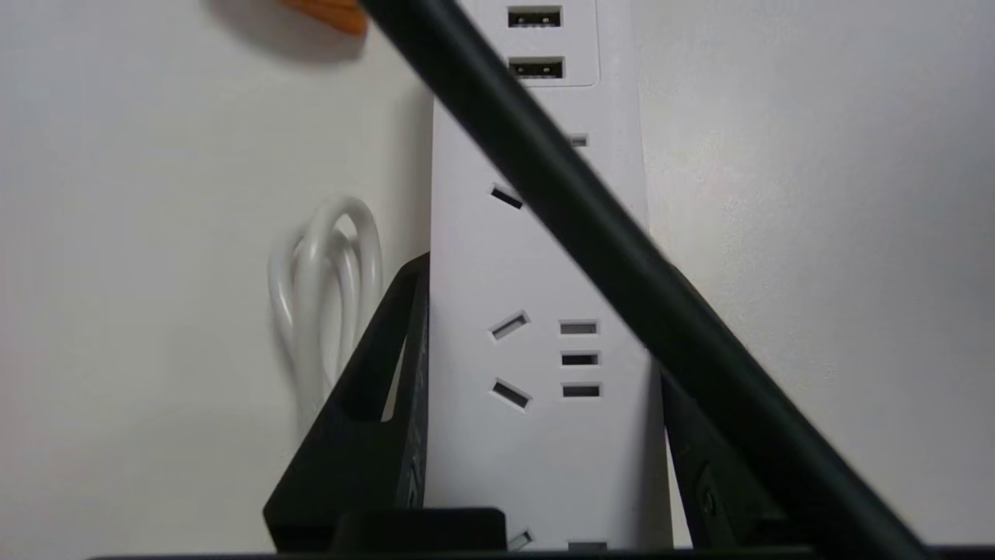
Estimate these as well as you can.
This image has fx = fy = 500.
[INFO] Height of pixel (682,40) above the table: 0.0 cm
